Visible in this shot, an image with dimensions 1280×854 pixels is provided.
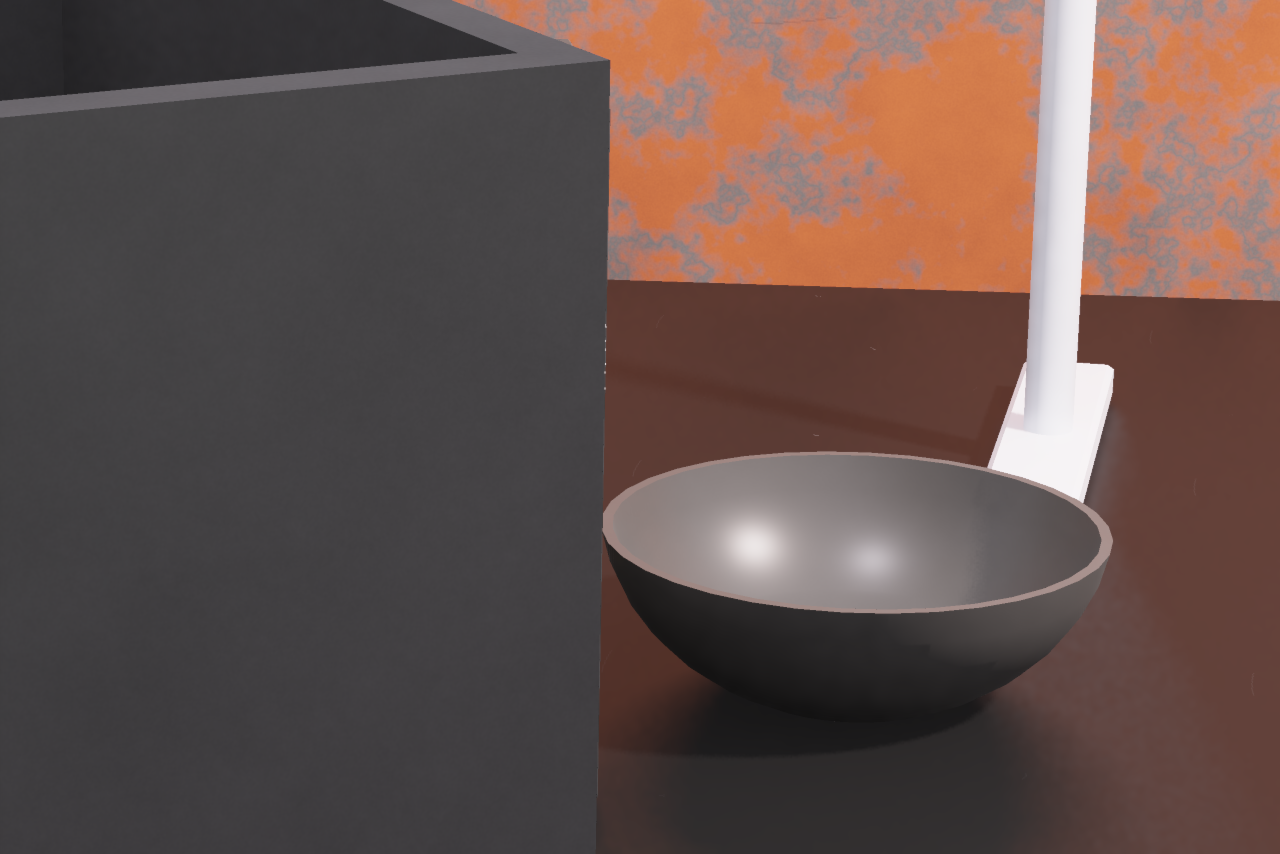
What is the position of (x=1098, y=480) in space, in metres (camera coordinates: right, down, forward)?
(0.143, 0.017, 1.224)

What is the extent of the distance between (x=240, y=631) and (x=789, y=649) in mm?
273

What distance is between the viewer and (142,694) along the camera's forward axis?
72.6cm

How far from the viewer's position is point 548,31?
4.663ft

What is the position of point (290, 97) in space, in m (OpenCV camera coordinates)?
(-0.063, -0.060, 0.709)

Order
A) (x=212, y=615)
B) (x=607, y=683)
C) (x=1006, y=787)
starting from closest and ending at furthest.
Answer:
(x=212, y=615) < (x=1006, y=787) < (x=607, y=683)

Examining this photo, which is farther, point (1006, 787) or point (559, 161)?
point (1006, 787)

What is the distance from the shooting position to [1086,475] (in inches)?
47.32

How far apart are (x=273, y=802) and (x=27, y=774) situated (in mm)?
51

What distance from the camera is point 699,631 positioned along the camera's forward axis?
994 mm

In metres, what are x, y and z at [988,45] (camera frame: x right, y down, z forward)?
(0.126, -0.138, 1.415)

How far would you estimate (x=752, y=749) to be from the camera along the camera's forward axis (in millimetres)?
1000

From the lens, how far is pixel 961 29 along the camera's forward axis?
4.640 ft

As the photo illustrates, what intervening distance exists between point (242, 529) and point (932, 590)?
0.388m

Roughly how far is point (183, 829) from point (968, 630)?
295mm

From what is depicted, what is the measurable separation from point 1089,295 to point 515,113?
73.1 centimetres

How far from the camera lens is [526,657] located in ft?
2.515

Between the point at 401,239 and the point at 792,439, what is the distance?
0.541 m

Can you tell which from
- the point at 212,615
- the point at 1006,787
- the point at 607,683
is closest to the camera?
the point at 212,615

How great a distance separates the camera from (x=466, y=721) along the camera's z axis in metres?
0.764

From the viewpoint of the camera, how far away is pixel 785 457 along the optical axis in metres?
1.095

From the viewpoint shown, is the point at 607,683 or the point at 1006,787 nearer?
the point at 1006,787
